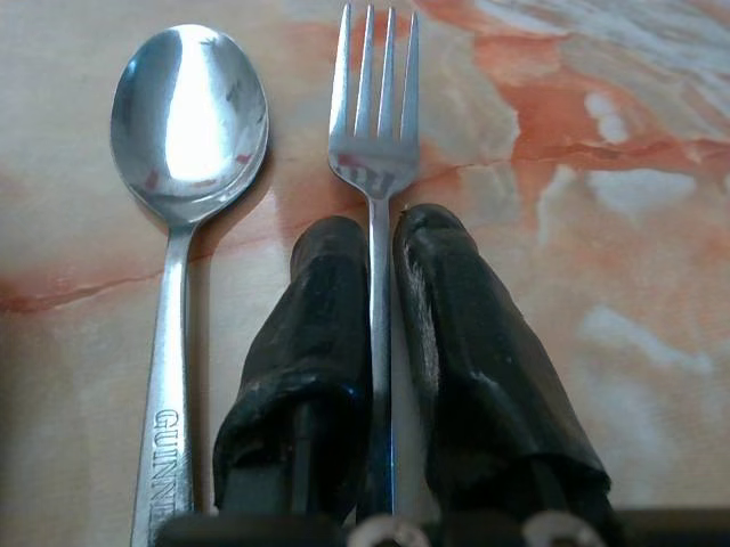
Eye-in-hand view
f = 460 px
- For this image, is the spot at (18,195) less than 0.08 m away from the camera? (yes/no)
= no
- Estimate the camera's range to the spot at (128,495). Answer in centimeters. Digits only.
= 8.4
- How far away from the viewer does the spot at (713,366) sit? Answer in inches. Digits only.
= 4.5
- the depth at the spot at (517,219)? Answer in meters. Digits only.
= 0.135
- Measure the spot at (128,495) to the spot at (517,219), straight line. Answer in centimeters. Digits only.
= 11.6
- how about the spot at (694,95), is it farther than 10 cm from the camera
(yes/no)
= yes
